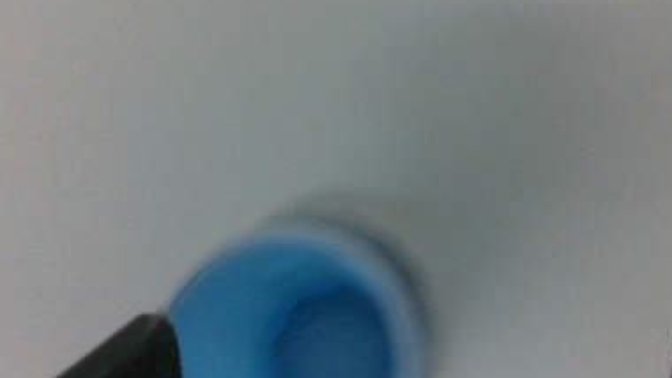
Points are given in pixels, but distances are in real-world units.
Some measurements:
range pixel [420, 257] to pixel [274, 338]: 57 millimeters.
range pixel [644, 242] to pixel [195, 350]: 149 millimeters.
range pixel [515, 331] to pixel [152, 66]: 165 millimeters.
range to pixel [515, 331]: 267 millimeters.
